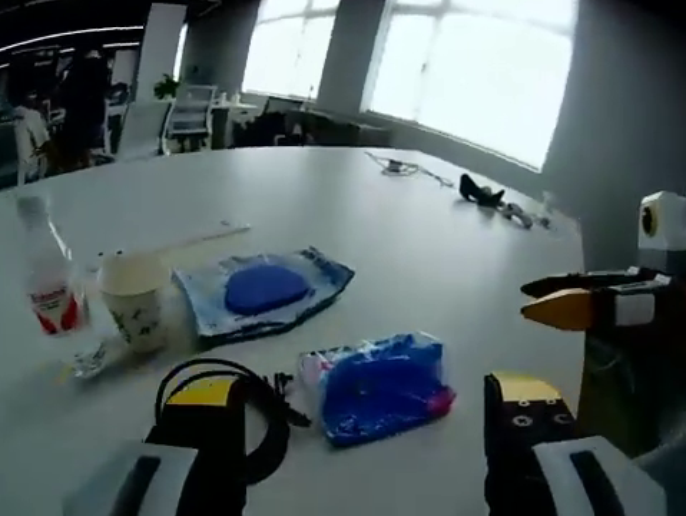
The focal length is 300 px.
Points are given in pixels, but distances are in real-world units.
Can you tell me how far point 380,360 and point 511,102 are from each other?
232.3 cm

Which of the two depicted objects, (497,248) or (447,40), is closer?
(497,248)

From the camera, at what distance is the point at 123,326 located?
22.0 cm

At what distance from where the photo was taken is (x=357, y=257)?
503 mm

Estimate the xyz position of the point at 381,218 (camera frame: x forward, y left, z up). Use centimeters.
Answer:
(67.8, -8.7, 8.9)

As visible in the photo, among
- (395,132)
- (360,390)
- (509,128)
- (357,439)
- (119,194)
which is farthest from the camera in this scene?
(395,132)

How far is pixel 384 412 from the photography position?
9.77 inches

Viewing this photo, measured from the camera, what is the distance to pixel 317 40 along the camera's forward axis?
2.830 m

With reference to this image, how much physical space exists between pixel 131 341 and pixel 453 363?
0.349 metres

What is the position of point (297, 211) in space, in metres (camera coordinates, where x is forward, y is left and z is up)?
(0.622, 0.096, 0.096)

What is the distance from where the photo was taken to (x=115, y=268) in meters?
0.235

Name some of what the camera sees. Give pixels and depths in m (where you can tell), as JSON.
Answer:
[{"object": "white table", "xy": [441, 257], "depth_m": 0.568}, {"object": "black cable coil", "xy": [278, 426]}, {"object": "wire", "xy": [397, 166]}, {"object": "paper cup", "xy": [136, 306], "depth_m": 0.214}, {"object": "water bottle", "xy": [50, 287]}, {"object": "blue packet", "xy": [377, 387], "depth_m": 0.265}]

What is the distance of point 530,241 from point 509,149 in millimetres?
1537

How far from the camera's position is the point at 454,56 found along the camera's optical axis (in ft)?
6.453

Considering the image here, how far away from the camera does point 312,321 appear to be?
349 mm

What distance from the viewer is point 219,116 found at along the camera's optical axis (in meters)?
2.877

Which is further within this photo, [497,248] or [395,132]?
[395,132]

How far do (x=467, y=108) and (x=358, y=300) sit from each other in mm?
2277
